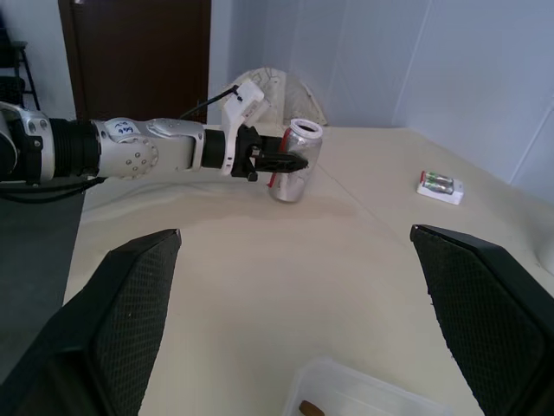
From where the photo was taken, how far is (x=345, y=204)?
0.530m

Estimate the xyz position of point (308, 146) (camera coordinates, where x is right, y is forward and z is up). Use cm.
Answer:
(4.8, 45.4, 7.7)

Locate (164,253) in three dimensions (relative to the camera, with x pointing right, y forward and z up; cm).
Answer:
(-2.8, 8.7, -1.2)

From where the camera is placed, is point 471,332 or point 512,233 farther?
point 512,233

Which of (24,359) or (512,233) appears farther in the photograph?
(512,233)

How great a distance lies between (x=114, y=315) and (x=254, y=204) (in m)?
0.427

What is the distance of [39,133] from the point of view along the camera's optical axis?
0.305 metres

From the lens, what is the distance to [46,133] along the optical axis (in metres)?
0.309

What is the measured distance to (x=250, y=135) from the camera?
423 mm

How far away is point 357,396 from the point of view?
262 millimetres

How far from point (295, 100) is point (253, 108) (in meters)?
1.013

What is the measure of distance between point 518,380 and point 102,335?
74 mm

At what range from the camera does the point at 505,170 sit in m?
0.724

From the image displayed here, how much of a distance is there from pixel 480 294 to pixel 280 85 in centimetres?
146.5

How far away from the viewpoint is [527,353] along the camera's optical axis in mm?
59

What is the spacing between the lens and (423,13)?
875 millimetres

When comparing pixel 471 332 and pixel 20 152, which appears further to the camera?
pixel 20 152

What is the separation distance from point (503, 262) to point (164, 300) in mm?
79

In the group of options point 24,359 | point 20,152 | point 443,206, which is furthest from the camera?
point 443,206

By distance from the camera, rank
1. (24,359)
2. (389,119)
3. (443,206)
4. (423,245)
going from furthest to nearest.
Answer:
(389,119) → (443,206) → (423,245) → (24,359)

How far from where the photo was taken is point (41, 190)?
34.1 cm

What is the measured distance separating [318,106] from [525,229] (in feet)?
3.133

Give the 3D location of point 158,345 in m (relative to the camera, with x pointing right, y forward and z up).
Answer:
(-0.027, 0.082, -0.034)
